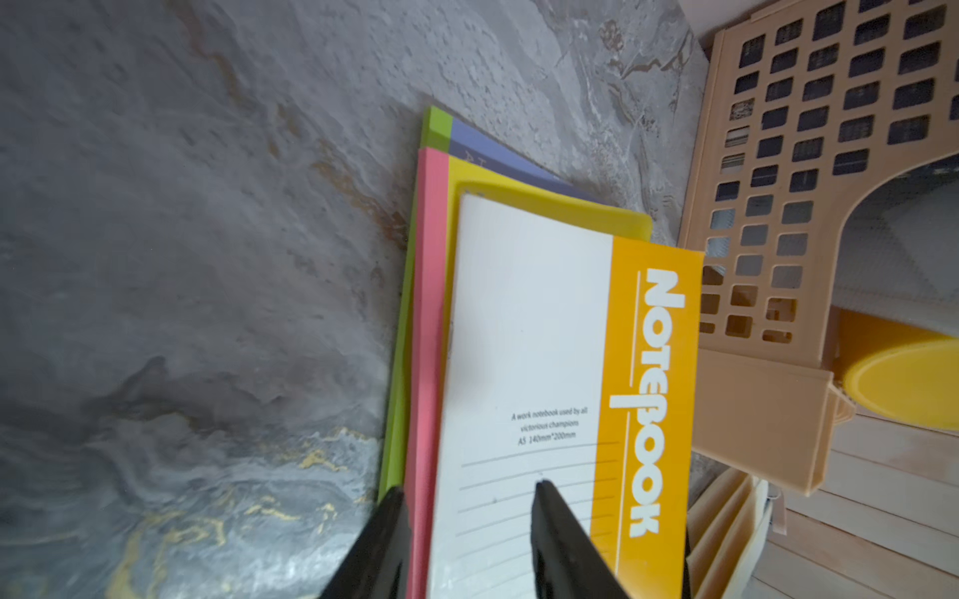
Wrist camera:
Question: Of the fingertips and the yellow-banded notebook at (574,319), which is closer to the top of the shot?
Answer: the yellow-banded notebook at (574,319)

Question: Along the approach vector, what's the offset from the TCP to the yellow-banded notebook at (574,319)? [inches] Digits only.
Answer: 2.5

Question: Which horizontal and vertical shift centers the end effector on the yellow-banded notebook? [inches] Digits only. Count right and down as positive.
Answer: [+1.7, -0.7]

